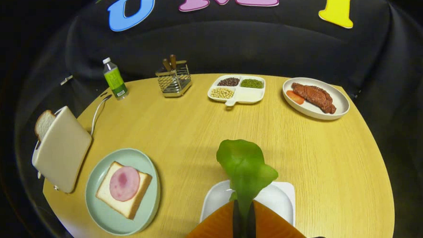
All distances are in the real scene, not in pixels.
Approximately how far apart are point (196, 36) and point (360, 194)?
0.75 meters

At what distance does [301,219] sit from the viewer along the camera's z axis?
6.25 inches

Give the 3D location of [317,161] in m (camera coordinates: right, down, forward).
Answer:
(0.198, 0.089, 0.236)

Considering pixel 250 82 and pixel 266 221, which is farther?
pixel 250 82

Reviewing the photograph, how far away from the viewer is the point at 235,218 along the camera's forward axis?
0.312 ft

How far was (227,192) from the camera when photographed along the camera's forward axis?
0.22 meters

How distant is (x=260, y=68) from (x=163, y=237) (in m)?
0.69

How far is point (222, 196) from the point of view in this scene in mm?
218

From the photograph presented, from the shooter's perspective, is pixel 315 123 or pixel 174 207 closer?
pixel 174 207

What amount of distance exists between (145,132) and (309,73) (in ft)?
2.18

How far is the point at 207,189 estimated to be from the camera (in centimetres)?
24.1

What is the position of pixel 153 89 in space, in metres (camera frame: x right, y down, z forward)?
(-0.239, -0.140, 0.600)

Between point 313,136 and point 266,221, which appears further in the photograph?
point 313,136

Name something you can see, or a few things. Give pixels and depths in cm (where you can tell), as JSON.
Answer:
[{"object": "green plate", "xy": [104, 220]}, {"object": "leafy greens", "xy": [246, 166]}, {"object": "white tray", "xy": [281, 198], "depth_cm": 18.8}]

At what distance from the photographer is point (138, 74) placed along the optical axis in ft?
2.47

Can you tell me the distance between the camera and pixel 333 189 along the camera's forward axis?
181mm

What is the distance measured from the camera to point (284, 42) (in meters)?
0.49

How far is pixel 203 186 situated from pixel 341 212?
0.25 m
